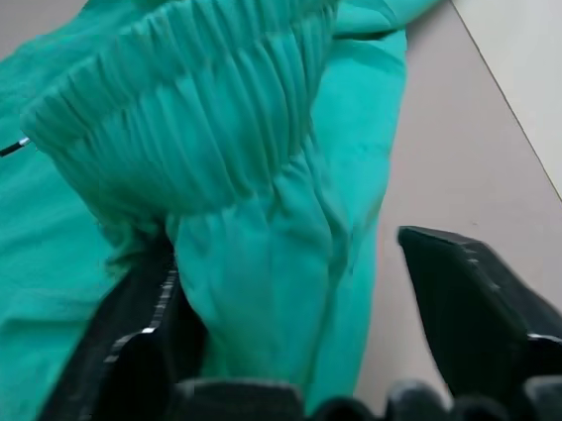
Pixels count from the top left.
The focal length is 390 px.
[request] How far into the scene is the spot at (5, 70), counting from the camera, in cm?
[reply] roughly 24.1 cm
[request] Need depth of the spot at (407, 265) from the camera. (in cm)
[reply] roughly 9.3 cm
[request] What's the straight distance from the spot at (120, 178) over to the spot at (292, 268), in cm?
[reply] roughly 3.4 cm
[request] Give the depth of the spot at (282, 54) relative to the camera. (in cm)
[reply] roughly 6.3 cm
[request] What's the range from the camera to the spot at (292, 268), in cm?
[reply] roughly 7.0 cm
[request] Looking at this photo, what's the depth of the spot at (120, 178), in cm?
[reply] roughly 6.7 cm
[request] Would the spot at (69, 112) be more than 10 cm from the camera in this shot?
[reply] no
